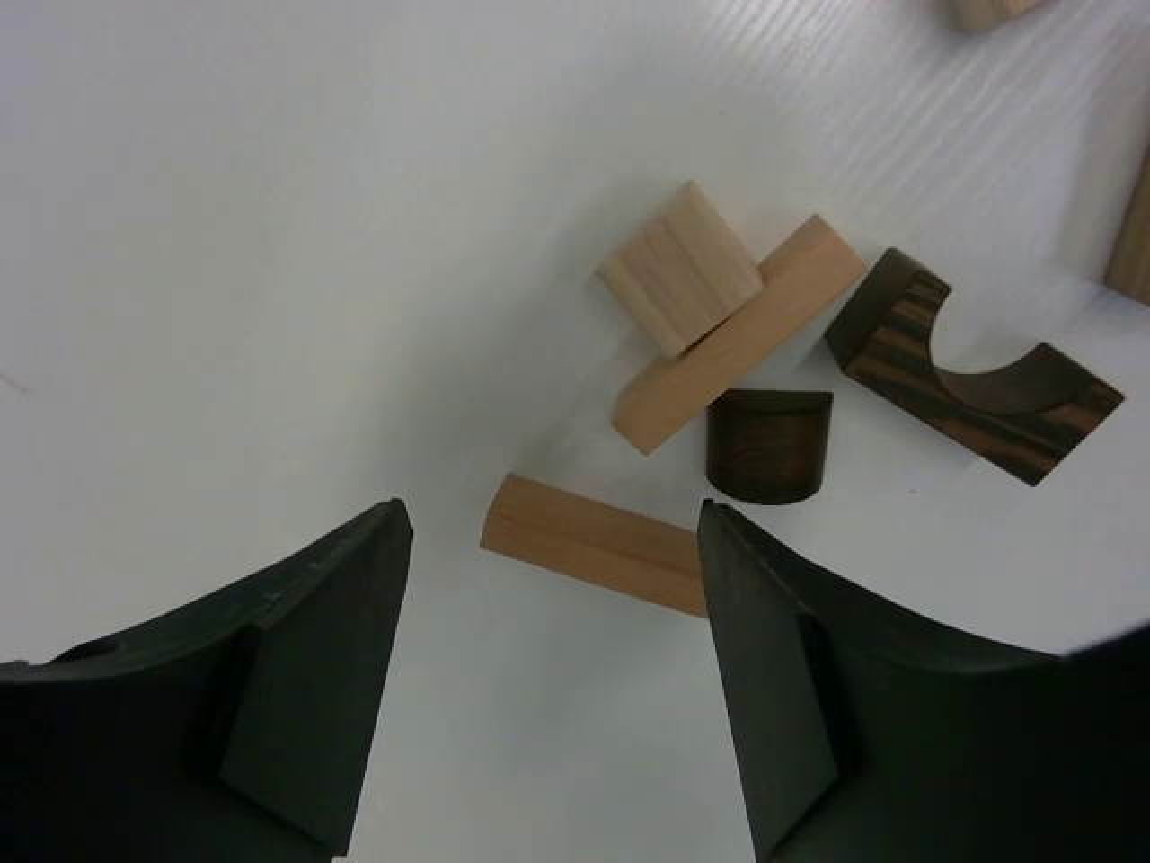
I'm curious how wide the dark half-round at (769,444) is. [cm]
=> 3.3
Am I right that the tan cube at (680,270) is wider than 2 cm?
=> Yep
hey which is further back, the tan bar at (593,543) or the dark arch at (985,418)
=> tan bar
what is distance of the tan plank at (737,353) to the camera
[cm]
=> 17.8
